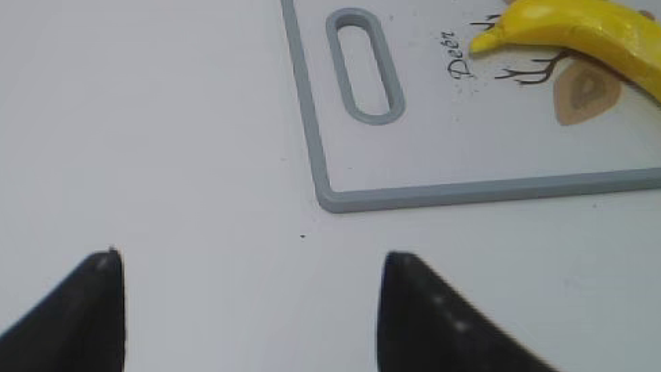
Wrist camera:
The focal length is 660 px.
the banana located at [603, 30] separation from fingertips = 16 inches
